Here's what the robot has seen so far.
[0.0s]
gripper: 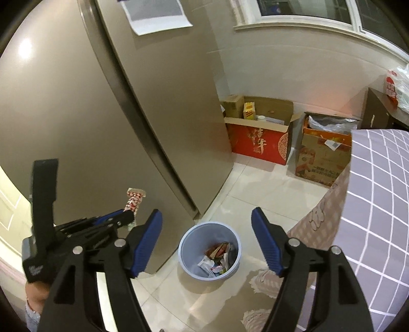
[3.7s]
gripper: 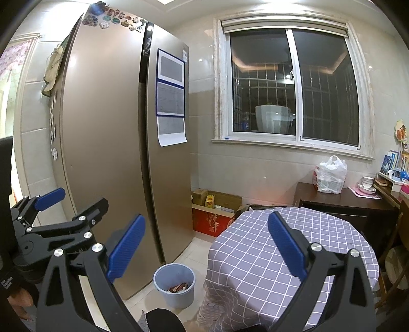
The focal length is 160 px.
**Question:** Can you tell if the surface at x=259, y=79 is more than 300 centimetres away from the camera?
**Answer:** Nope

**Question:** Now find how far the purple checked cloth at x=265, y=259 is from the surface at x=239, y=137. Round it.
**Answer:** The distance is about 129 centimetres.

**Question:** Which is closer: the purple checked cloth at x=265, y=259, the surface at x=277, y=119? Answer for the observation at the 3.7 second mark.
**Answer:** Looks like the purple checked cloth at x=265, y=259.

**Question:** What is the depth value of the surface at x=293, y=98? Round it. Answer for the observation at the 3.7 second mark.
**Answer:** It's roughly 122 centimetres from the lens.

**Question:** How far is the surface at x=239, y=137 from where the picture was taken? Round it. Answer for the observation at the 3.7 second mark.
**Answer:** 152 centimetres or so.

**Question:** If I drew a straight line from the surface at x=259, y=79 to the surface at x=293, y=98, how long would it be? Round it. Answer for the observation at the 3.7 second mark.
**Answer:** Roughly 40 centimetres in a straight line.

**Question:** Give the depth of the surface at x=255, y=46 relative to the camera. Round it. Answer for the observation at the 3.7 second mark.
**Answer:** Roughly 122 centimetres from the viewpoint.

